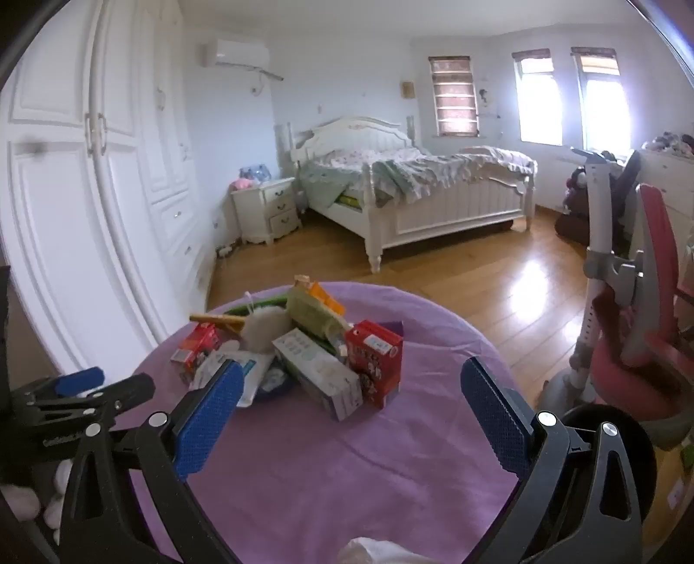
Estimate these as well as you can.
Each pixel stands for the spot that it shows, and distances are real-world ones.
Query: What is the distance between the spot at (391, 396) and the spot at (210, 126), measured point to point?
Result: Roughly 2.96 meters
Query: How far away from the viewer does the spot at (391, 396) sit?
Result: Roughly 0.27 meters
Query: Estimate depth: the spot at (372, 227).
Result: Roughly 1.64 meters
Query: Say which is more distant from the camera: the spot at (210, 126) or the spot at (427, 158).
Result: The spot at (210, 126)
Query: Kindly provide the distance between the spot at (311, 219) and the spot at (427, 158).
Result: Roughly 1.75 meters
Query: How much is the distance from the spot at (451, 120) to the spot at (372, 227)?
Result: Roughly 3.14 meters
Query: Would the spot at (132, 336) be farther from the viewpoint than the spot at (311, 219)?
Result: No
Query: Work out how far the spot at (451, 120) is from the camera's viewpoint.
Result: Roughly 3.33 meters
